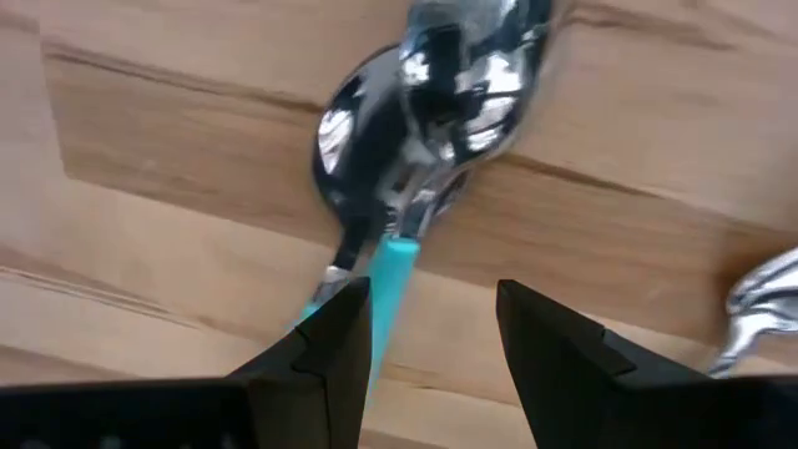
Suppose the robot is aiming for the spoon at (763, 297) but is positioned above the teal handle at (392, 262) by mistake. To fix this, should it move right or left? Right.
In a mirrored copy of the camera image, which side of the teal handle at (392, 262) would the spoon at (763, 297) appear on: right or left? Left.
